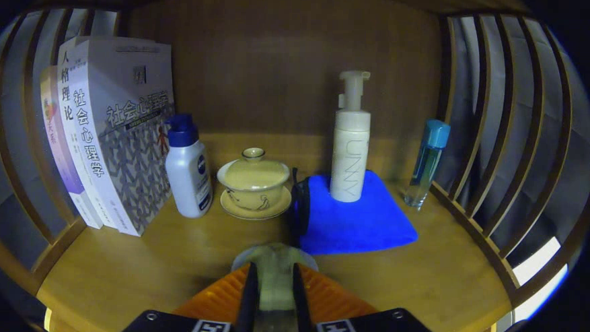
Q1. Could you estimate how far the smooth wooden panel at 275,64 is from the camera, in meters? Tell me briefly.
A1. Depth: 0.272 metres.

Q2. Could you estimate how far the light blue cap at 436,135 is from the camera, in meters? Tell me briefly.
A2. Depth: 0.232 metres.

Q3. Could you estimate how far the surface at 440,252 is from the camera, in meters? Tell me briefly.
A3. Depth: 0.198 metres.

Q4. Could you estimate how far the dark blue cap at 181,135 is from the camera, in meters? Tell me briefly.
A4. Depth: 0.199 metres.

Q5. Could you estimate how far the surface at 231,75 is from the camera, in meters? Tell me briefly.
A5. Depth: 0.275 metres.

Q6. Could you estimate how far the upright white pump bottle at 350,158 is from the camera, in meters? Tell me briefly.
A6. Depth: 0.249 metres.

